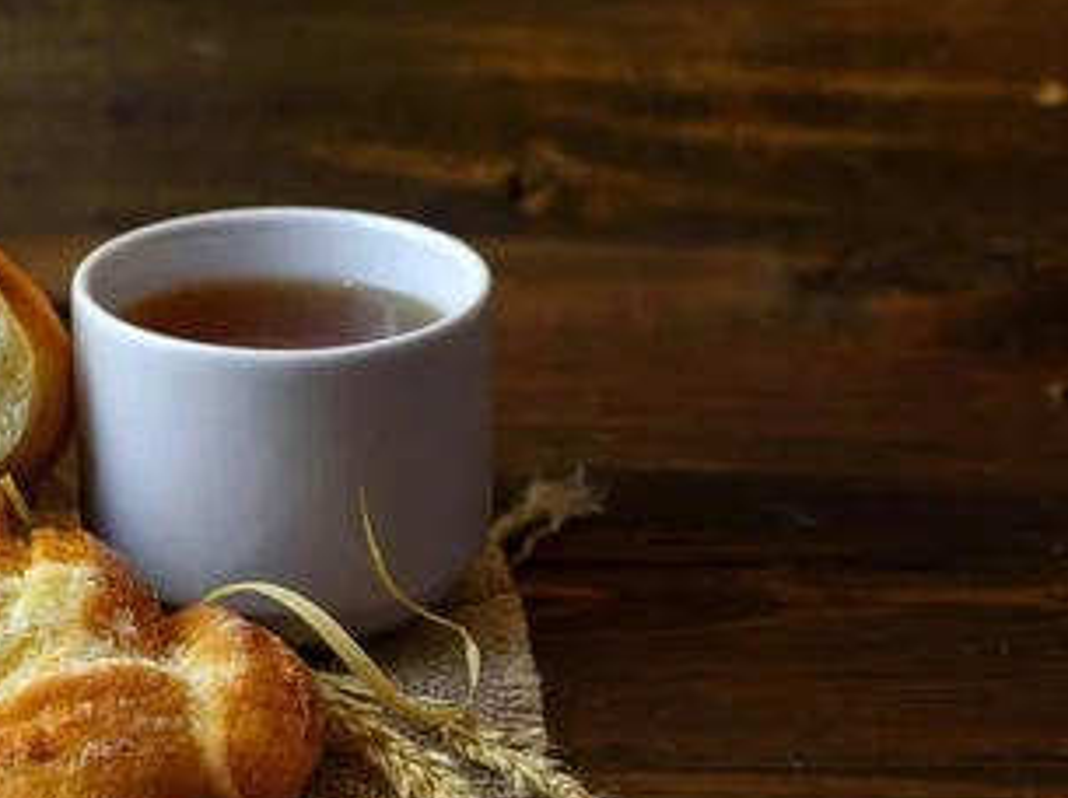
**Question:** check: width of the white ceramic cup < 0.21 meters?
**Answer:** yes

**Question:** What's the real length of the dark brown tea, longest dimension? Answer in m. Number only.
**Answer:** 0.069

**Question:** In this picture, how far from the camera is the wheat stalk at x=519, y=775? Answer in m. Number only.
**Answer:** 0.712

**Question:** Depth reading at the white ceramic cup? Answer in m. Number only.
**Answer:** 0.746

